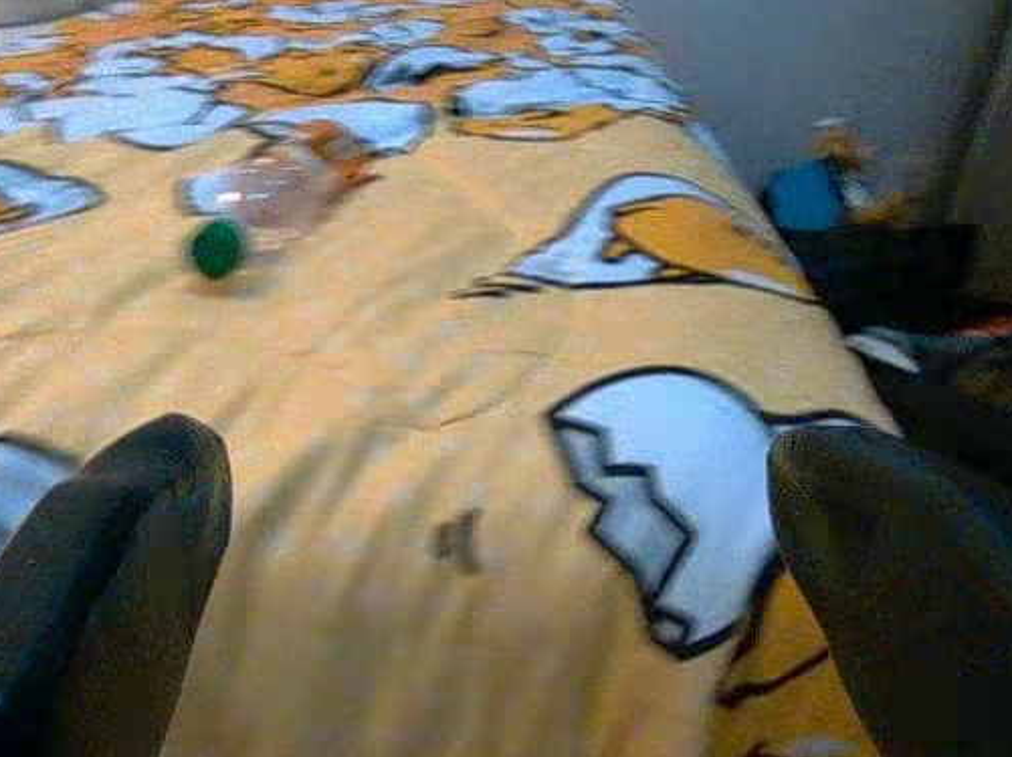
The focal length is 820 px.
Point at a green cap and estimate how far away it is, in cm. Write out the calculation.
Location: (219, 249)
Endpoints: (197, 268), (239, 227)
Span in pixels = √((239 - 197)² + (268 - 227)²) = 59 px
Actual span ≈ 3.0 cm
Distance from the camera = focal length · actual span / span in pixels = 820 · 3.0 / 59 = 41.7 cm
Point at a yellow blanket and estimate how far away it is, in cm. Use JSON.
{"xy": [495, 400], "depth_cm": 35.4}
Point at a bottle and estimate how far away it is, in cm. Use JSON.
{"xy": [271, 198], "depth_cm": 45.7}
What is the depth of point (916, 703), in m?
0.078
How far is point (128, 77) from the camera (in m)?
0.892
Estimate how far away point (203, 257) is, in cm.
41.6
